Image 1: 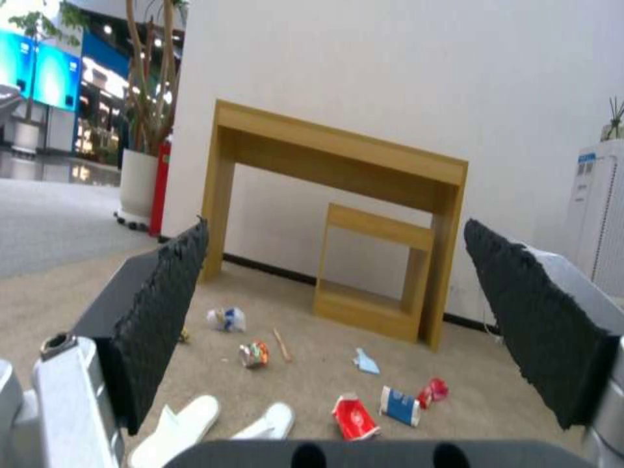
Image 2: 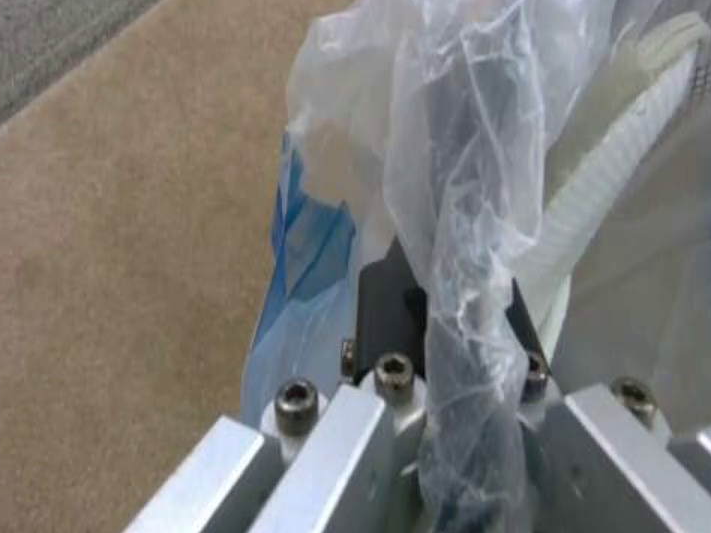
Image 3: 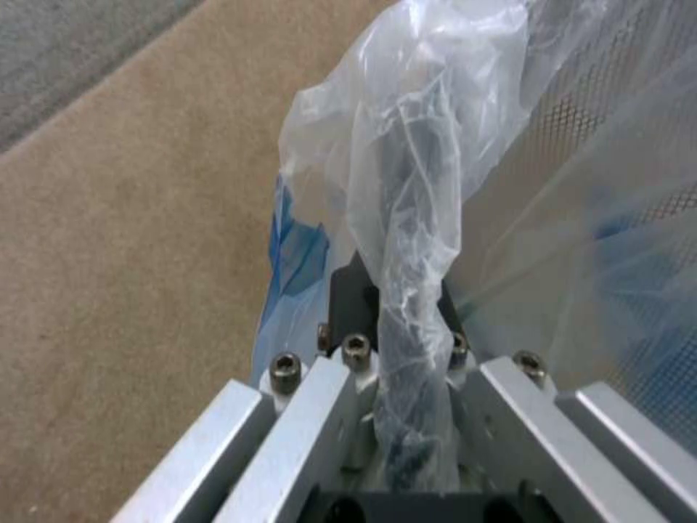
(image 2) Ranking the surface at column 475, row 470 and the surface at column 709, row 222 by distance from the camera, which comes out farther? The surface at column 709, row 222
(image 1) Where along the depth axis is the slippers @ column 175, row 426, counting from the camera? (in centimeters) 70 centimeters
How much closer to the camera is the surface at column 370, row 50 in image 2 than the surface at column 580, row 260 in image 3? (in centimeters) 6 centimeters
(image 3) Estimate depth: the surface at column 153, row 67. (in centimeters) 45 centimeters
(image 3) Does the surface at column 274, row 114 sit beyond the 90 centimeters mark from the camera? No
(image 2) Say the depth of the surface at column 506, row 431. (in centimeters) 9 centimeters
